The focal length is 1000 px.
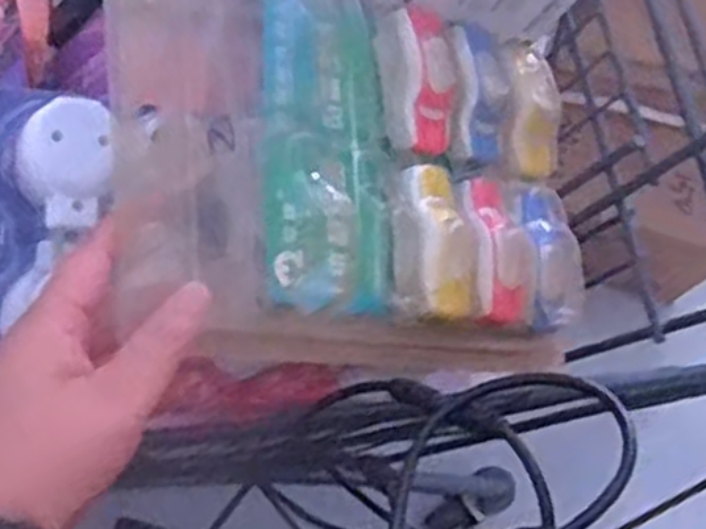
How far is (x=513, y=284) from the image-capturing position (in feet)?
1.65

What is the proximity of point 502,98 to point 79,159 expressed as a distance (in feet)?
0.72

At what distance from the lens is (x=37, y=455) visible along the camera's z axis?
32.7cm

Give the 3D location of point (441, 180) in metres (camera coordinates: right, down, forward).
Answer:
(0.043, -0.043, 0.494)

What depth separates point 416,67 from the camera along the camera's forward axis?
19.24 inches

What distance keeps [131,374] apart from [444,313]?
0.17 meters

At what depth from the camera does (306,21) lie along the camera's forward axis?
465 millimetres

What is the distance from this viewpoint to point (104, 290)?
37.8 centimetres

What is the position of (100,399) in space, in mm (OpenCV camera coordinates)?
(-86, 45, 339)

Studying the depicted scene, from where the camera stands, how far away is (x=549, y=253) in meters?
0.54

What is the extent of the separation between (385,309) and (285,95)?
10.7cm

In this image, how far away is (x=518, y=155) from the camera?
1.797ft

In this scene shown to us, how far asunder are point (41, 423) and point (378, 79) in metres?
0.25

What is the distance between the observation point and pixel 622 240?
1.781 feet

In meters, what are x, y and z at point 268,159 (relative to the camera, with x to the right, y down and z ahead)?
(-0.038, -0.047, 0.437)

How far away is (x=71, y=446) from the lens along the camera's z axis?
1.087 ft
